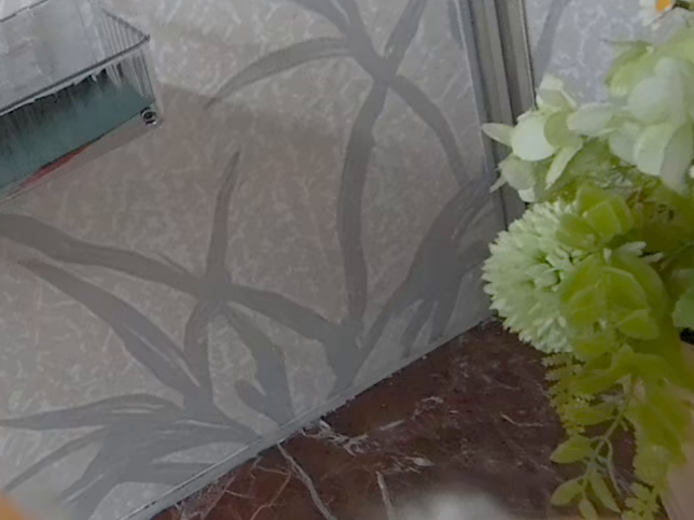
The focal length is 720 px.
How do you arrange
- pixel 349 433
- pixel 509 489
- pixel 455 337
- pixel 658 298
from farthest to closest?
pixel 455 337 → pixel 349 433 → pixel 509 489 → pixel 658 298

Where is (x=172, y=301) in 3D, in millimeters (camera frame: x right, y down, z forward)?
(-149, 35, 629)

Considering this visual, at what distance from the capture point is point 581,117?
0.370 meters

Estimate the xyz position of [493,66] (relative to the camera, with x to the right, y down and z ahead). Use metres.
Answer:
(0.108, -0.151, 0.688)

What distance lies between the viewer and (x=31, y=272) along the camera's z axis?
0.547 metres

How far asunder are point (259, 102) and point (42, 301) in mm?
235

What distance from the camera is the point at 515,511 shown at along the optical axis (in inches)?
22.74

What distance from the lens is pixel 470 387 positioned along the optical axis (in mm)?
672

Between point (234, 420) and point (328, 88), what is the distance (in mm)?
299

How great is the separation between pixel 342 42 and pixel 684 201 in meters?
0.332

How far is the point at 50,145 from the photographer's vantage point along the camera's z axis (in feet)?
1.379

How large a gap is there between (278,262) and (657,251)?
36.0 centimetres

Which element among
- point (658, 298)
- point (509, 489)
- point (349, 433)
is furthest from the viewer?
point (349, 433)

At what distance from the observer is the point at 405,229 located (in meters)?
0.735

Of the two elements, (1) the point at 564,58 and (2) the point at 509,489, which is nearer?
(2) the point at 509,489

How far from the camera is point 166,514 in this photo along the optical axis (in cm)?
61.2

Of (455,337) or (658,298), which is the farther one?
(455,337)

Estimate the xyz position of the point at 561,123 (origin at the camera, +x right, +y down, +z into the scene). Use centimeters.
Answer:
(8.9, -5.9, 39.1)

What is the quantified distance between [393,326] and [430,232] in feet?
0.302

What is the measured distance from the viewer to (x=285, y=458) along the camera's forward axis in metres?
0.641

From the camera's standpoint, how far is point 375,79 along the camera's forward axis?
66.0cm

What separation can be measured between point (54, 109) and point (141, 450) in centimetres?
35.1

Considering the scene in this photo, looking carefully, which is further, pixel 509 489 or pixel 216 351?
pixel 216 351
